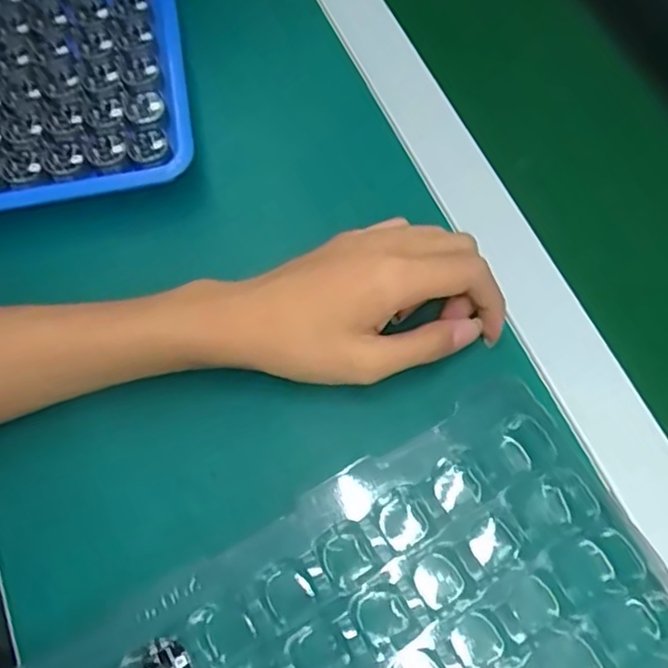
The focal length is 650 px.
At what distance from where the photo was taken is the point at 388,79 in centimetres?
90.4

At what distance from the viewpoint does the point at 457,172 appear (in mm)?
1017

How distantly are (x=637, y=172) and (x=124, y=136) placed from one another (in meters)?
0.309

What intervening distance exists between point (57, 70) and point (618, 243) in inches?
14.50

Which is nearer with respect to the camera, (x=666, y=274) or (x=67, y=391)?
(x=67, y=391)

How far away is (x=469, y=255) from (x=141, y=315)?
6.52 inches

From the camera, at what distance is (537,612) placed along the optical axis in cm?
30.1

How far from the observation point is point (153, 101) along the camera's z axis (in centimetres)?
41.1

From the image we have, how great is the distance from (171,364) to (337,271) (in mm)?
98

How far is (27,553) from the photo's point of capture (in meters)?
0.332

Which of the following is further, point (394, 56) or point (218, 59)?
point (394, 56)

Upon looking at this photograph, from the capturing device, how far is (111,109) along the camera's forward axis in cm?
41.1

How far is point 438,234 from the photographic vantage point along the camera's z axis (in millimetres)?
338

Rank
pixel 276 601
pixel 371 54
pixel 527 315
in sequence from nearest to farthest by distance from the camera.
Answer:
pixel 276 601
pixel 371 54
pixel 527 315

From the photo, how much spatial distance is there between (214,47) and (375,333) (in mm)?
221

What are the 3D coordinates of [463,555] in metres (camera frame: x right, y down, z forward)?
(0.059, 0.102, 0.294)

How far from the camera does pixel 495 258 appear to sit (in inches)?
39.59

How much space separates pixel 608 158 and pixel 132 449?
32.3 centimetres

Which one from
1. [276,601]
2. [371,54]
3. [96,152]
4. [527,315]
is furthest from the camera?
[527,315]

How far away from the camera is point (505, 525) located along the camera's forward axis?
1.022ft

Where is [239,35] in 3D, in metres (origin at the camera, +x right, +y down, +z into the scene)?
(-0.059, -0.186, 0.413)

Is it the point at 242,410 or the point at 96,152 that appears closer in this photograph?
the point at 242,410

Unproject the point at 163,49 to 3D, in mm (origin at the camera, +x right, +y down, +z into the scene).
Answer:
(-111, -185, 430)
